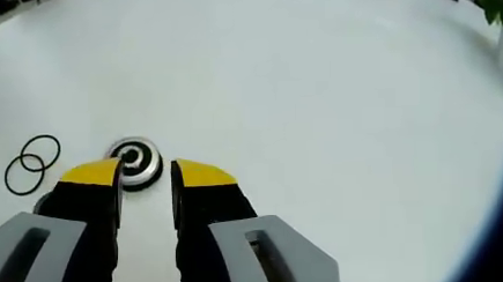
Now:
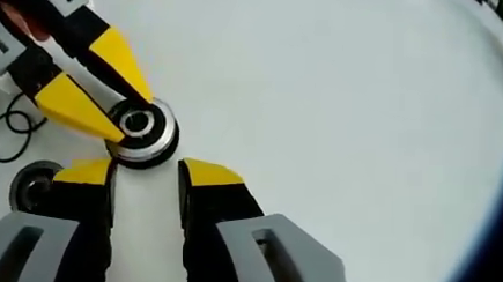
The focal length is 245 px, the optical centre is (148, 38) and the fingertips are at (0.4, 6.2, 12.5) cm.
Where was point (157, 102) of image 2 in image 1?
[145, 141]
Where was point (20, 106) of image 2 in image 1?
[32, 150]
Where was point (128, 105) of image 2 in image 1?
[123, 144]
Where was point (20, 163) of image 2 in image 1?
[36, 195]
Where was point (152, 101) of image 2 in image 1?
[140, 139]
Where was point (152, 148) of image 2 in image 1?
[142, 175]
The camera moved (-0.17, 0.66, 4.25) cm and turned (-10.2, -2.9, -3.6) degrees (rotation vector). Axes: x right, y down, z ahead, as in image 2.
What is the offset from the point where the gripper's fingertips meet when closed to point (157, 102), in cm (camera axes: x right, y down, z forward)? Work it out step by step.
Match in image 1: (145, 141)
Lens distortion: too large to triangulate
Depth by eye ≈ 14.0 cm
Right of the camera = (x - centre x) · depth / focal length = (157 - 148) · 14.0 / 245 = 0.5 cm
Down from the camera = (y - centre y) · depth / focal length = (102 - 38) · 14.0 / 245 = 3.7 cm
From the fingertips = (right, down, depth) - fingertips = (0.5, 3.7, 14.0) - (0.4, 6.2, 12.5) = (0.1, -2.5, 1.5) cm
If I closed now, would that point be between the fingertips? no
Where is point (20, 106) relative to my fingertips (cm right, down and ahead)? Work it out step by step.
Match in image 1: (32, 150)
Lens distortion: too large to triangulate
Depth by eye ≈ 17.3 cm
Right of the camera ≈ -10.3 cm
Down from the camera ≈ 5.5 cm
From the fingertips = (right, down, depth) - fingertips = (-10.3, 5.5, 17.3) - (0.4, 6.2, 12.5) = (-10.7, -0.7, 4.8) cm
If I closed now, would that point be between the fingertips? no
